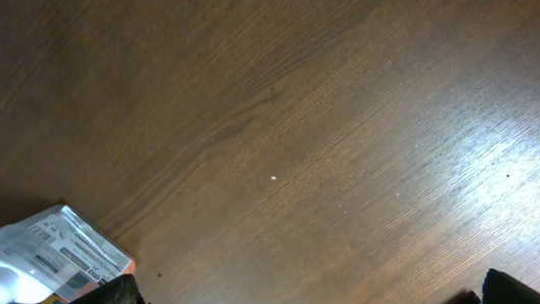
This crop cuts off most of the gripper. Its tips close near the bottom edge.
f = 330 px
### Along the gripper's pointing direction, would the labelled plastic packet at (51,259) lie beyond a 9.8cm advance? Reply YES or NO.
YES

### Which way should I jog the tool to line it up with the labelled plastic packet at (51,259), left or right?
Relative to my fingers, the labelled plastic packet at (51,259) is on my left.

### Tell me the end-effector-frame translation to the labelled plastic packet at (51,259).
The hand-frame displacement from the fingertips to the labelled plastic packet at (51,259) is 22.4cm left, 12.4cm down and 16.4cm forward.

